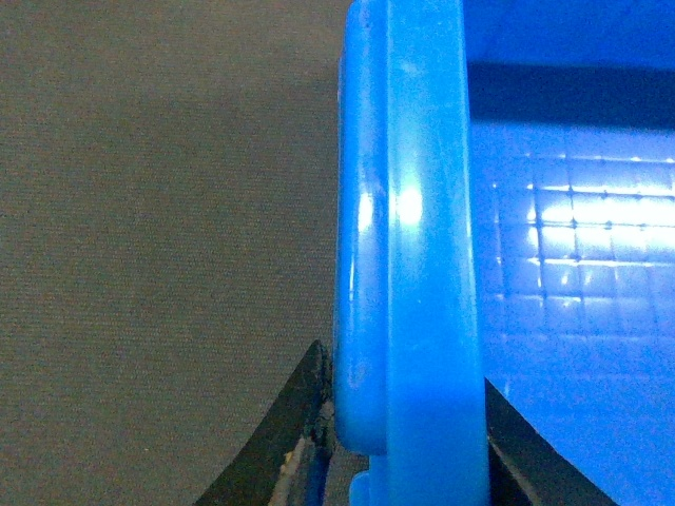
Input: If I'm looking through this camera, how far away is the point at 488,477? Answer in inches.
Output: ~2.5 inches
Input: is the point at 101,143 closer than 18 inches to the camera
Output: Yes
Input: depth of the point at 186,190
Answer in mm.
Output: ~246 millimetres
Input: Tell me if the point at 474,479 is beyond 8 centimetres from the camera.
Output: No
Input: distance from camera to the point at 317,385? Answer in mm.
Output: ~80 millimetres
